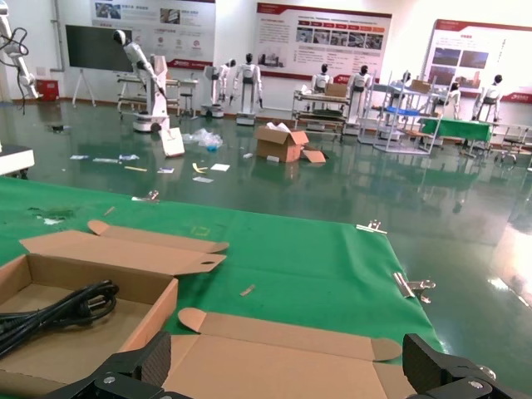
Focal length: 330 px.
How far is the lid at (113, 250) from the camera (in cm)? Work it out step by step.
True size ≈ 31.9 cm
Endpoints: (32, 238), (214, 267)
Apparent size = √((214 − 32)² + (267 − 238)²) = 184 px
Distance = focal length × true size / apparent size = 330 × 31.9 / 184 = 57.2 cm
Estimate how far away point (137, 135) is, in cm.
520.7
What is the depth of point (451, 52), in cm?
635.5
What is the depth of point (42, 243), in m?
0.539
